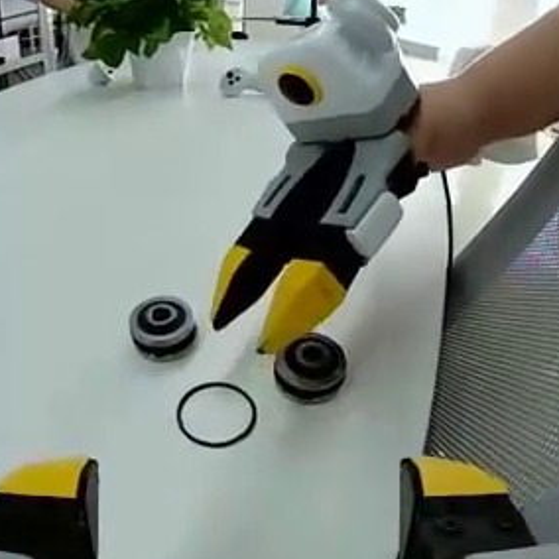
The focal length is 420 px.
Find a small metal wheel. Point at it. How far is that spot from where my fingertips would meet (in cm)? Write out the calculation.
Where the fingertips would meet: at (280, 470), depth ≈ 11.6 cm
Small metal wheel: at (162, 321), depth ≈ 24.8 cm
Forward = object depth − fingertip depth = 24.8 − 11.6 = 13.2 cm
Right of the fingertips ≈ -6.8 cm
Down from the fingertips ≈ -3.0 cm
Total distance = √(forward² + right² + down²) = √(13.2² + (-6.8)² + (-3.0)²) = 15.1 cm
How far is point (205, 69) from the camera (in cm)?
100.8
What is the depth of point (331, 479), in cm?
19.5
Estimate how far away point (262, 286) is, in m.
0.242
